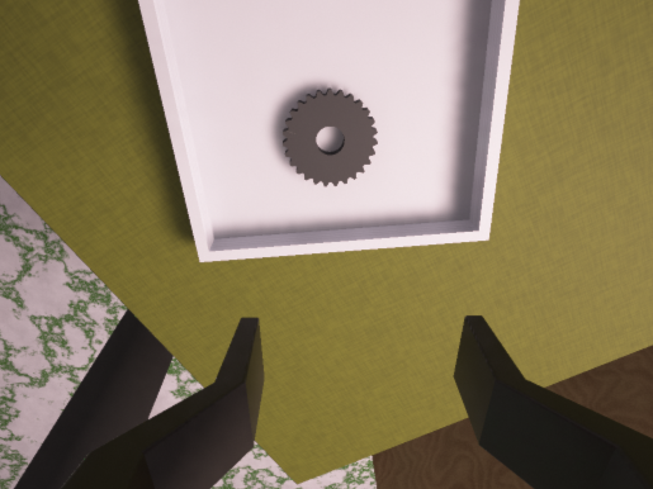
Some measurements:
### Distance of pixel (306, 137) from the lens?
23.4 cm

### which one is more distant pixel (88, 242) or the tray at (349, 41)
pixel (88, 242)

### Judging by depth only, is pixel (359, 376) nearer to the viewer than the gear at (321, 118)?
no

### Compute the depth of pixel (316, 260) in camera coordinates.
28.0 cm

### i need the depth for pixel (252, 90)
23.0 cm

